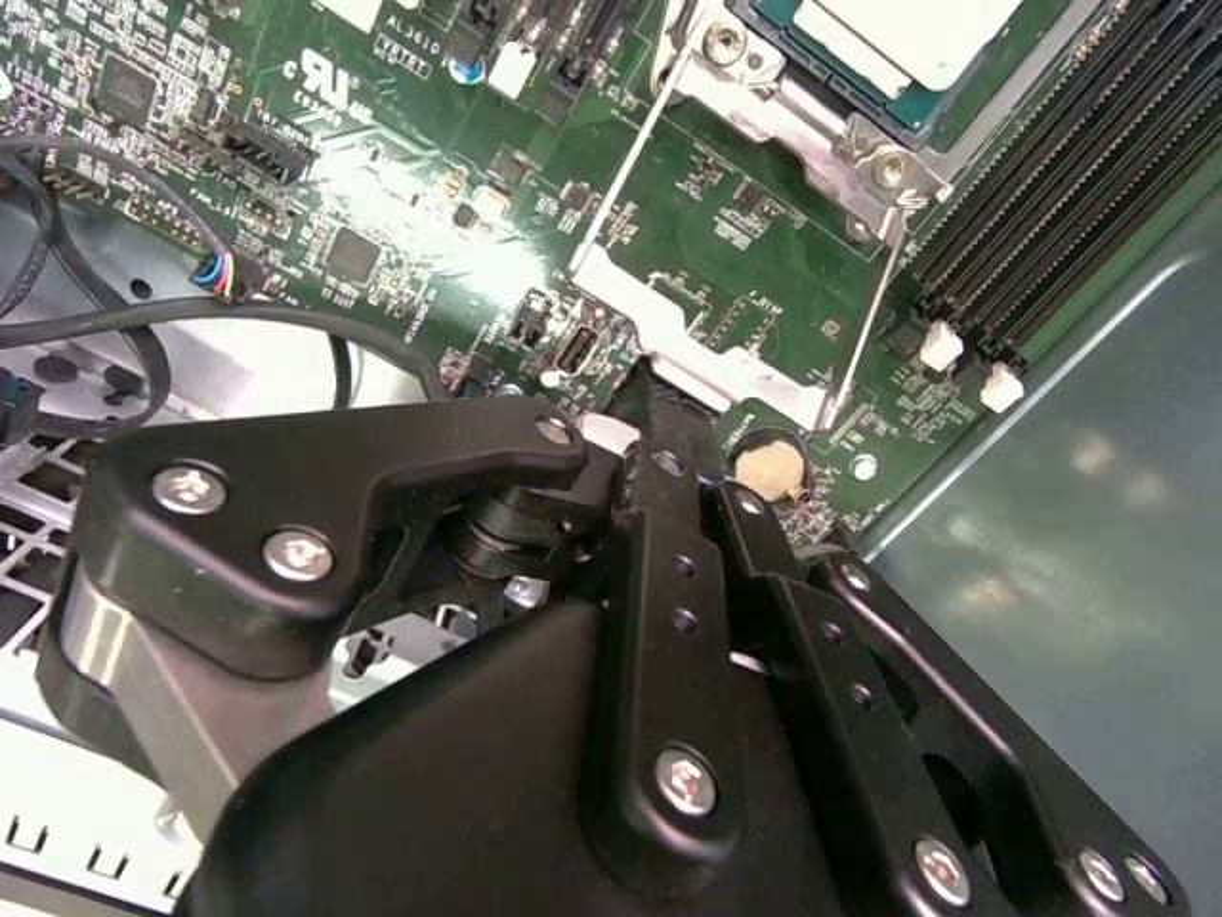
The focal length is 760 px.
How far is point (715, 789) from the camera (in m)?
0.06
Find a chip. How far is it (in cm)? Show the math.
Position in the image: (354, 256)
Edges: (330, 246), (373, 267)
Apparent size = sqrt((373 - 330)^2 + (267 - 246)^2) = 48 px
Actual size: about 1.1 cm
Distance = focal length * actual size / apparent size = 760 * 1.1 / 48 = 17.4 cm
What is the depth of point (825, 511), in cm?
22.3
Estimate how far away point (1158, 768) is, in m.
0.26
